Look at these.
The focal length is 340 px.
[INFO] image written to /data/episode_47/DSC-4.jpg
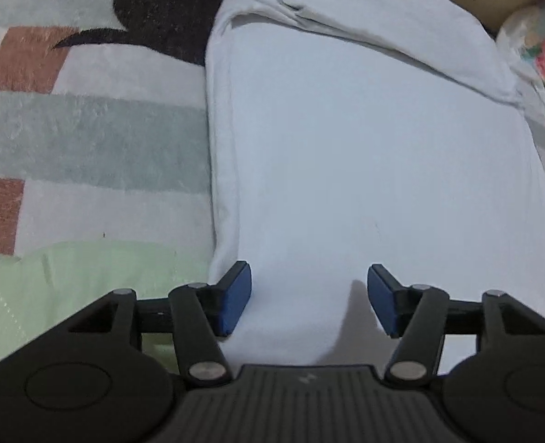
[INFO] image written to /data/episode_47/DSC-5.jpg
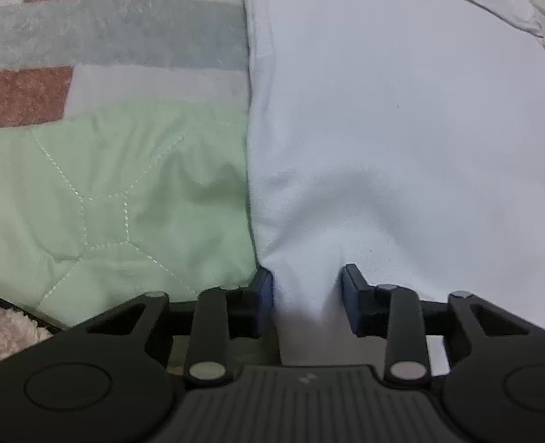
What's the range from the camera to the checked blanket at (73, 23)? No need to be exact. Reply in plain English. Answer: About 178 mm.
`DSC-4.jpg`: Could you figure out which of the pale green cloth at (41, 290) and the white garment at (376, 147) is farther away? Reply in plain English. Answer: Looks like the white garment.
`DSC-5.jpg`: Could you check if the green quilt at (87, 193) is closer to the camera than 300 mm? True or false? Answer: true
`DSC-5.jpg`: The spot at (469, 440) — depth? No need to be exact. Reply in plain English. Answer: 43 mm from the camera.
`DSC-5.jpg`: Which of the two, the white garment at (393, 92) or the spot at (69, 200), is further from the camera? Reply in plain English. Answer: The white garment at (393, 92).
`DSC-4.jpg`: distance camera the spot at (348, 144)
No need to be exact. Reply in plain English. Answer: The depth is 253 mm.
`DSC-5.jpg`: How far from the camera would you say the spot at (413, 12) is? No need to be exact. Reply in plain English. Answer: 271 mm.
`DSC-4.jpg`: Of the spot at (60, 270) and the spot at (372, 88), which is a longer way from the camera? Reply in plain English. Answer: The more distant is the spot at (372, 88).
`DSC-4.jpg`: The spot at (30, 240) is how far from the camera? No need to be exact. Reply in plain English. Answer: It's roughly 153 mm from the lens.
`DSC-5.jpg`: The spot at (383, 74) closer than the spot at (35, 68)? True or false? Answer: false
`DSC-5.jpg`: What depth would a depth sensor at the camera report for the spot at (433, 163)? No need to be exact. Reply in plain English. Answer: 224 mm or so.
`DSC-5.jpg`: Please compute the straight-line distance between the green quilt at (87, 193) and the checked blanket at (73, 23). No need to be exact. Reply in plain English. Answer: Looks like 131 mm.
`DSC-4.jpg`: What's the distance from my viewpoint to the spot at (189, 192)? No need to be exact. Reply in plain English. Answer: I'd estimate 199 mm.
